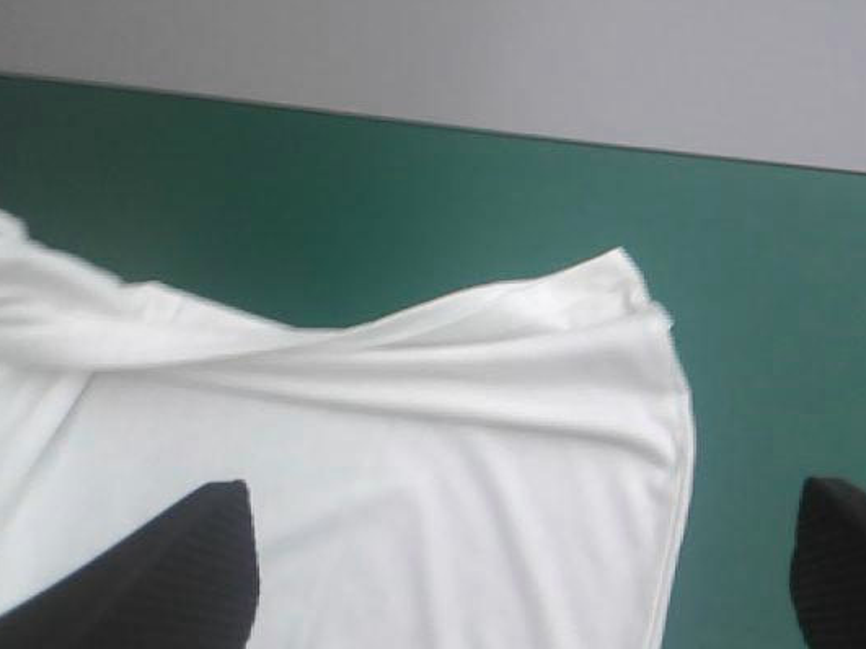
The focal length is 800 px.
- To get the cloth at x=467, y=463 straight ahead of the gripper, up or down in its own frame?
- down
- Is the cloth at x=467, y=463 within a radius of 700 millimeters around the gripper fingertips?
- yep
